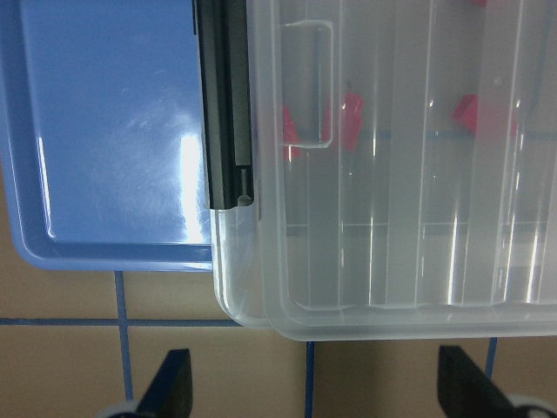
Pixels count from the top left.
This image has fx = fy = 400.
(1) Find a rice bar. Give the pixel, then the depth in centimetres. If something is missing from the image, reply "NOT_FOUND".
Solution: NOT_FOUND
